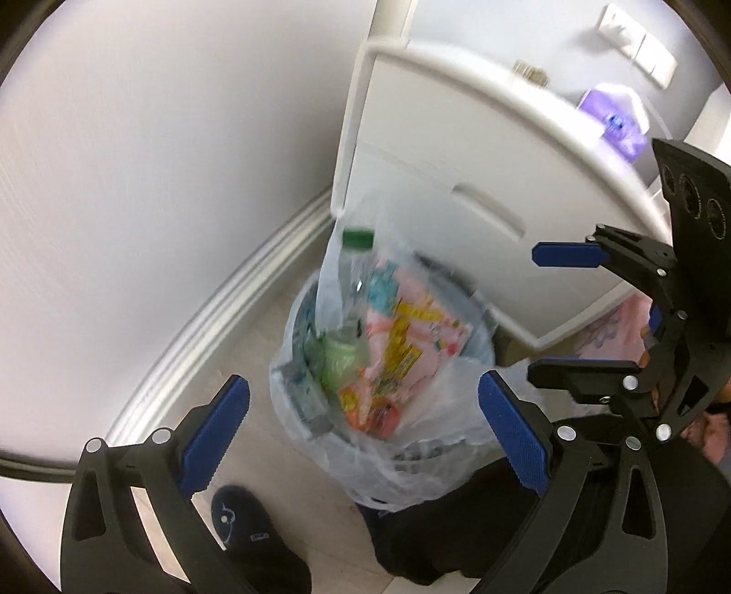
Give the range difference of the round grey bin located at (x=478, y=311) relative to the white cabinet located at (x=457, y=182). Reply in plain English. The round grey bin located at (x=478, y=311) is farther by 5.7 cm.
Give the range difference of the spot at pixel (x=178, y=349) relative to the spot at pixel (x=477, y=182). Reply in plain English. The spot at pixel (x=178, y=349) is farther by 15.6 cm.
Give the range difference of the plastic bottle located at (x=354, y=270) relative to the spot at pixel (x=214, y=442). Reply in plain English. The plastic bottle located at (x=354, y=270) is farther by 20.2 cm.
